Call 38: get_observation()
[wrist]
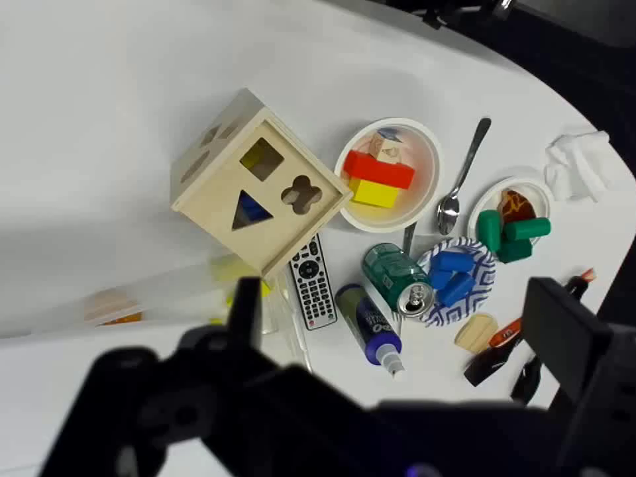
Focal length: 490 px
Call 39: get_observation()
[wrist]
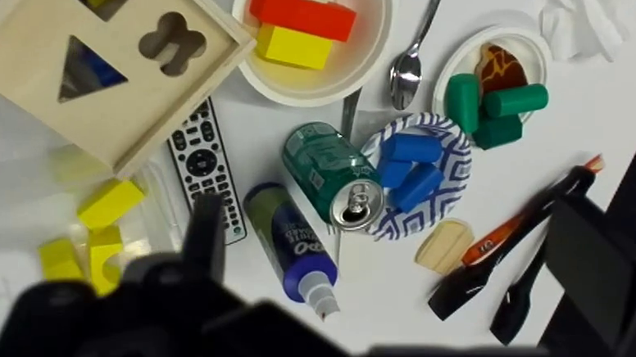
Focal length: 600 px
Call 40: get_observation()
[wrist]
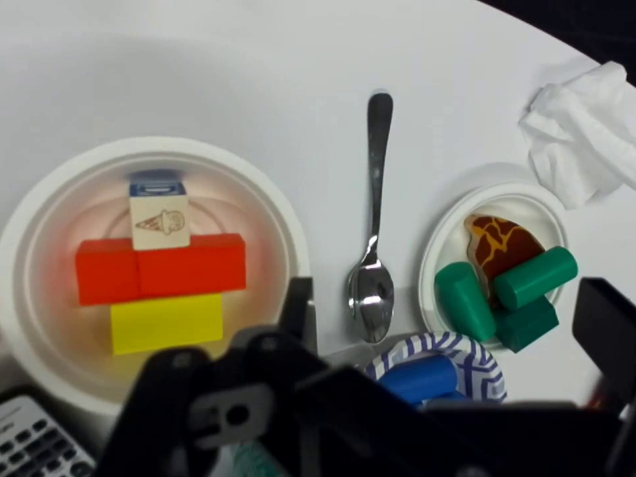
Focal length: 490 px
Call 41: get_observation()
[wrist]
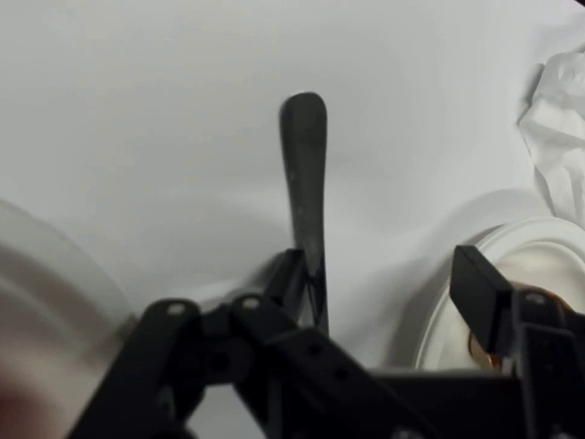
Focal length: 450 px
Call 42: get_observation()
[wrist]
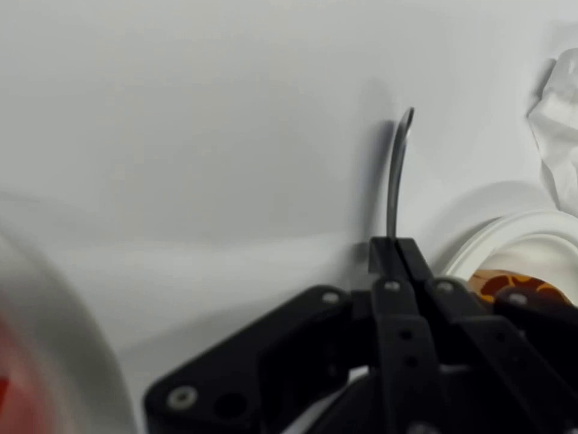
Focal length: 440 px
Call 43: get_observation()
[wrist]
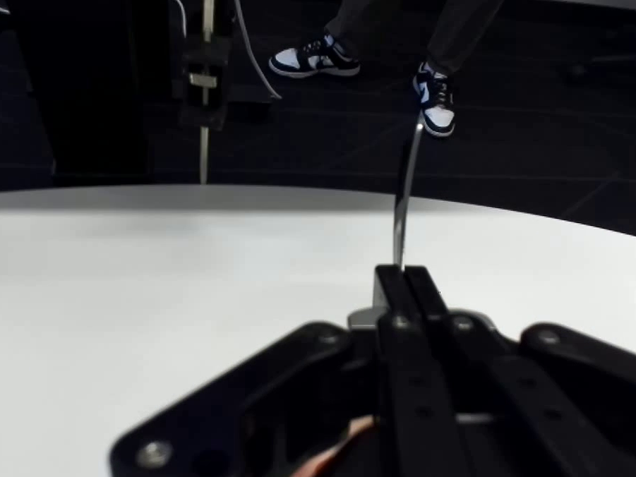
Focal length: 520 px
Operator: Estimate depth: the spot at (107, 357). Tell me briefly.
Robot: 25.2 centimetres, roughly.
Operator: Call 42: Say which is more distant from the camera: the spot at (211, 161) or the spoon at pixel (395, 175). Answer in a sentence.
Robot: The spoon at pixel (395, 175) is more distant.
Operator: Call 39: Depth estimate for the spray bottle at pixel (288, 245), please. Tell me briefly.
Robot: About 53.9 centimetres from the camera.
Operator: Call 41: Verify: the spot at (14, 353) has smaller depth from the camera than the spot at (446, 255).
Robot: yes
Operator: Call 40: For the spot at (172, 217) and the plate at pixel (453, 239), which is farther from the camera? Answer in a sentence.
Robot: The plate at pixel (453, 239) sits farther back.
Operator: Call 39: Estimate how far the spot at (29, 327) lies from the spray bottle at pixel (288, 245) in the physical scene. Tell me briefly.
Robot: ~44.4 centimetres
